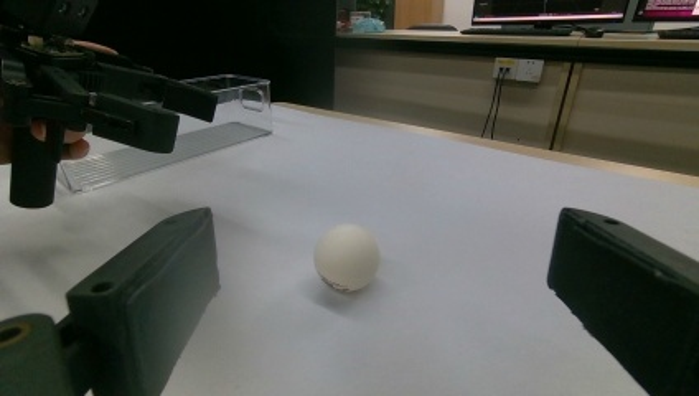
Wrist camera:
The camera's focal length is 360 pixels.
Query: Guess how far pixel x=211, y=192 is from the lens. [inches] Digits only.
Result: 13.7
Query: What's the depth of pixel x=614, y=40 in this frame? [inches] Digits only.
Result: 46.8
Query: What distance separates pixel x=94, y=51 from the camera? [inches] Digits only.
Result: 10.2
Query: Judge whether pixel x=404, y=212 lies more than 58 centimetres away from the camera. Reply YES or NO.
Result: NO.
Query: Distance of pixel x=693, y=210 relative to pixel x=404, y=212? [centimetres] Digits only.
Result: 24.2
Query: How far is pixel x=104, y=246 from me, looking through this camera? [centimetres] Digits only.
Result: 26.7
